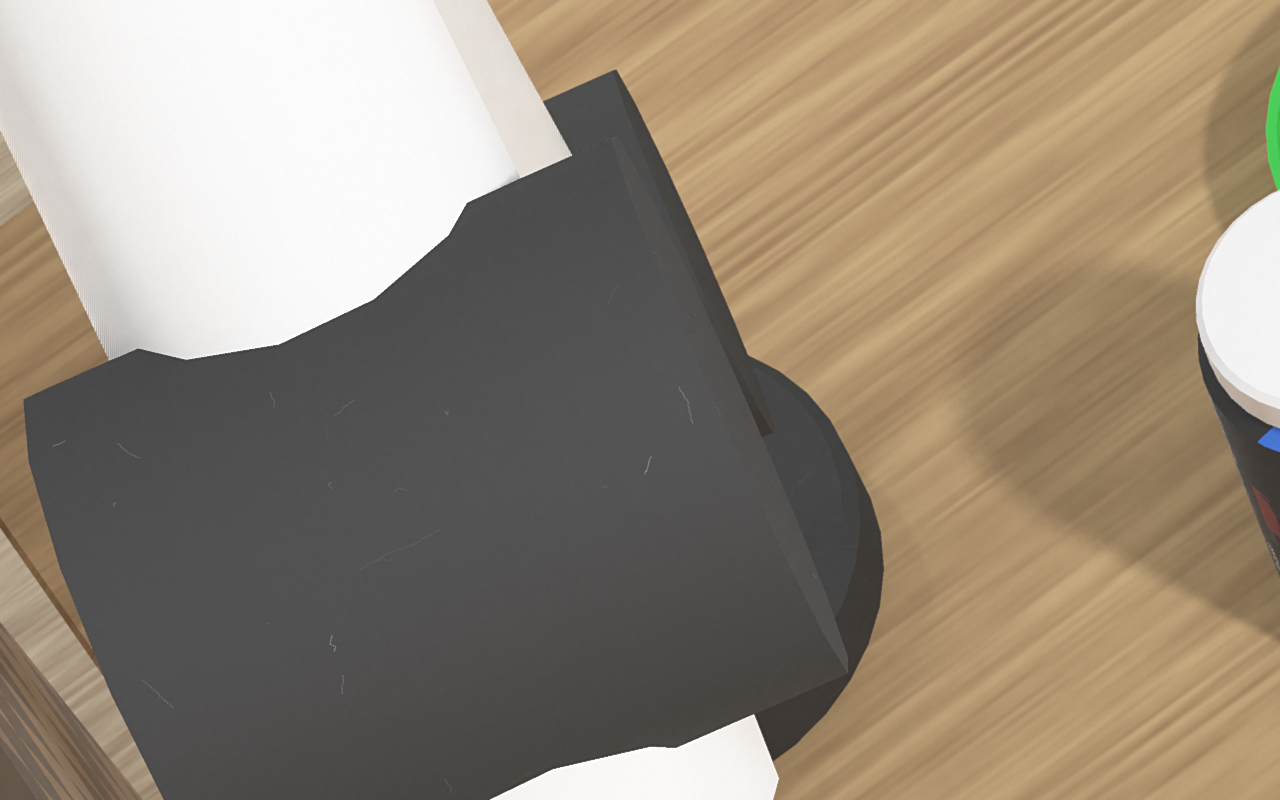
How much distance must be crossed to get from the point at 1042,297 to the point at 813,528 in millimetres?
112

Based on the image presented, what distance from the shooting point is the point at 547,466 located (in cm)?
92.3

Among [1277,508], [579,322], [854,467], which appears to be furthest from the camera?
[854,467]

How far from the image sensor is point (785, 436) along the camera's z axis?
1.53 m

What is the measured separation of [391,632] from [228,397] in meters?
0.05

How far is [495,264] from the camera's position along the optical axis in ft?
3.08

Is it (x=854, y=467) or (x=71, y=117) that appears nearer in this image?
(x=71, y=117)

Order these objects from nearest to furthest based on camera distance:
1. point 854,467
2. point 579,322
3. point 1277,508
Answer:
point 579,322
point 1277,508
point 854,467

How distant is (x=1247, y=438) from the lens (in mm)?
1381

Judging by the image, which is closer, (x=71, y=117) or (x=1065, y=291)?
(x=71, y=117)

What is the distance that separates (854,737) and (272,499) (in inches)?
23.83

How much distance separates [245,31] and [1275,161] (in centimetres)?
62.0

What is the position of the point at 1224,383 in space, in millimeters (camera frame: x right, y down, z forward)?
(149, -4, 1374)

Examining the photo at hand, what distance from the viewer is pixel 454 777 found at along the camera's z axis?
94.4cm

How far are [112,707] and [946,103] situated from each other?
1040 mm

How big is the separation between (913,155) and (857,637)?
0.17 meters

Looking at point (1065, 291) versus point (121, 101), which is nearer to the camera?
point (121, 101)

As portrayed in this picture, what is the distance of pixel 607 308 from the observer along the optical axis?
0.93 meters

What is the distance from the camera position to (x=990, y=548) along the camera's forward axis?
1535mm

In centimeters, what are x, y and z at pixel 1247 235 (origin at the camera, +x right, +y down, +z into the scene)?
(15.6, -4.2, 138.6)

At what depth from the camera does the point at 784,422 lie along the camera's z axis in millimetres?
1534

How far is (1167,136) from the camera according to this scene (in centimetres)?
159.0

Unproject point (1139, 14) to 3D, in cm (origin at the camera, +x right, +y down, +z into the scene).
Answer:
(14.9, -11.5, 161.5)
